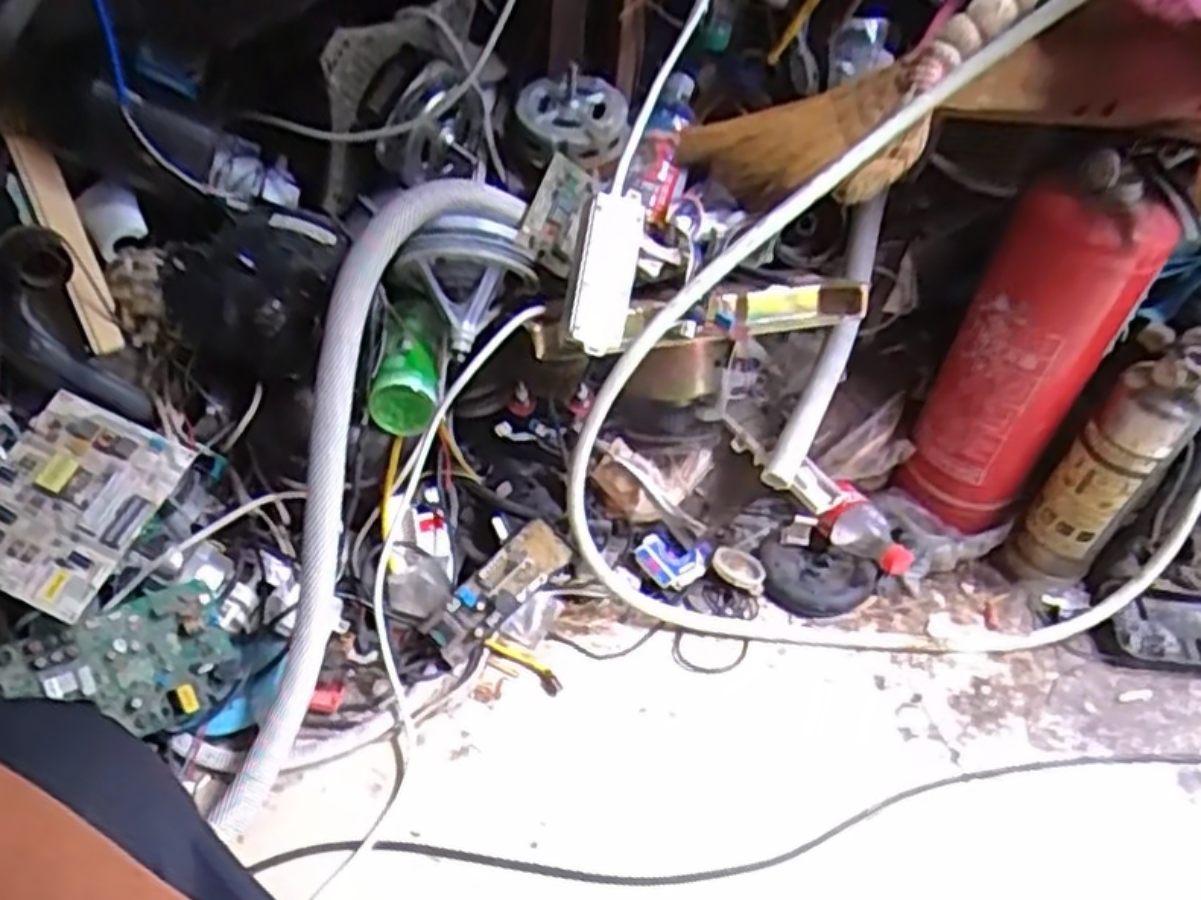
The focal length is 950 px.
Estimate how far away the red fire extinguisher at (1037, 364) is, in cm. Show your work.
Edges: (1131, 169), (920, 503)
Physical size ≈ 42.2 cm
Size in the image = √((1131 − 920)² + (503 − 169)²) = 395 px
Distance = focal length × physical size ÷ size in the image = 950 × 42.2 ÷ 395 = 101.5 cm
